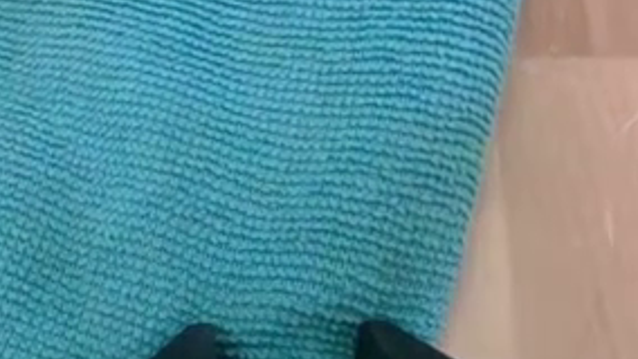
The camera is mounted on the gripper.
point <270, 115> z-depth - 12.6 cm.
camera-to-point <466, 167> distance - 12.3 cm.
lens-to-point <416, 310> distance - 11.3 cm.
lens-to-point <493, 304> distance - 11.8 cm.
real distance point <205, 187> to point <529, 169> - 5.5 cm.
